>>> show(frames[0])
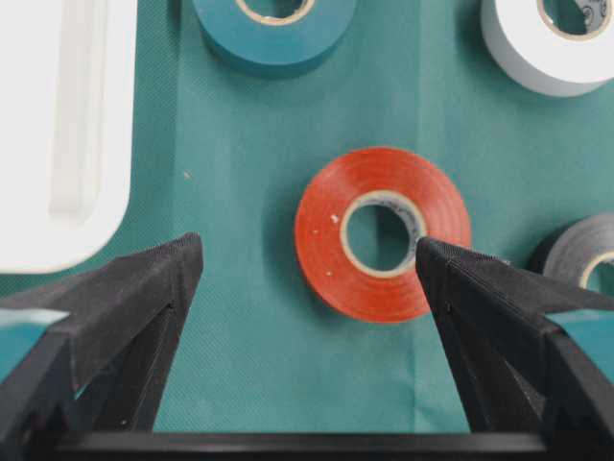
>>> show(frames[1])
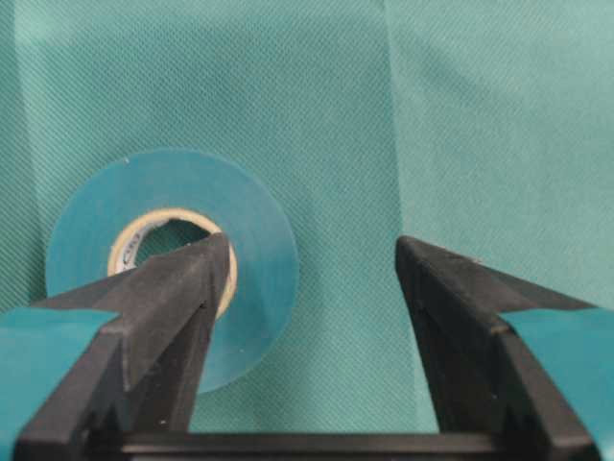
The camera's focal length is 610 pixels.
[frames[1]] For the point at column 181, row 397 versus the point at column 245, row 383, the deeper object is the point at column 245, row 383.
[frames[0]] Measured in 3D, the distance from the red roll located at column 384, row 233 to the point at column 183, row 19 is 134 millimeters.
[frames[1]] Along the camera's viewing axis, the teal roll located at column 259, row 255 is 169 millimeters out.
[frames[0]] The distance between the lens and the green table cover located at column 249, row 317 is 264 millimeters.
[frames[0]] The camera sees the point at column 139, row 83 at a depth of 274 millimeters.
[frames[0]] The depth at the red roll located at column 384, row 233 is 275 millimeters.
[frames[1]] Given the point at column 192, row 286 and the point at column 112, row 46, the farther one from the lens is the point at column 112, row 46.
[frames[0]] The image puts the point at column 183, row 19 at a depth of 280 millimeters.
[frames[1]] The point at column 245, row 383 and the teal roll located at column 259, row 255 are 46 millimeters apart.
